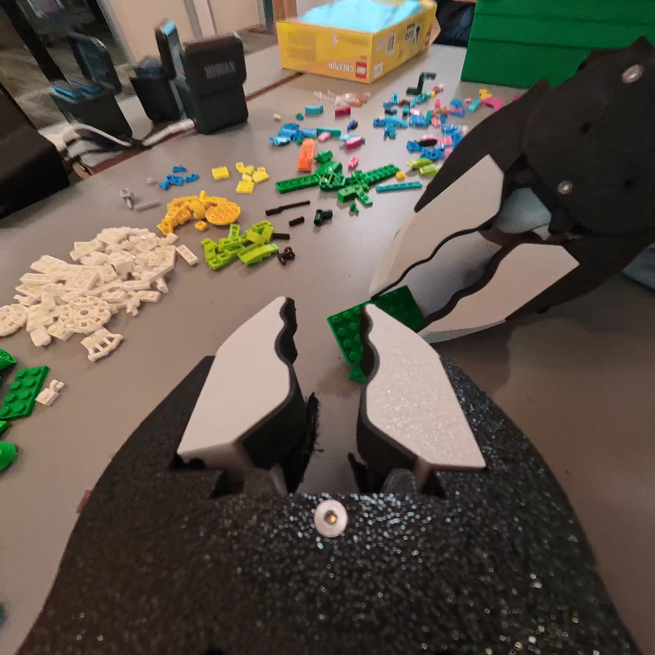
<question>How much distance separates the camera from the green plate near (x=349, y=333)? Tell me briefly.</question>
<answer>17.0 cm.</answer>
<question>Find the depth of the yellow box near (x=354, y=46). Tell me briefly.</question>
<answer>Its depth is about 43.4 cm.</answer>
<question>Tell me the distance from the viewpoint to the spot at (x=29, y=518). Tell me briefly.</question>
<answer>13.4 cm, roughly.</answer>
<question>Need the closer of the spot at (x=1, y=506) and the spot at (x=277, y=318) to the camera. Tell me briefly.</question>
<answer>The closer one is the spot at (x=277, y=318).</answer>
<question>The spot at (x=370, y=492) vs the spot at (x=227, y=484): is the first one nearer the camera? Answer yes or no.</question>
<answer>no</answer>
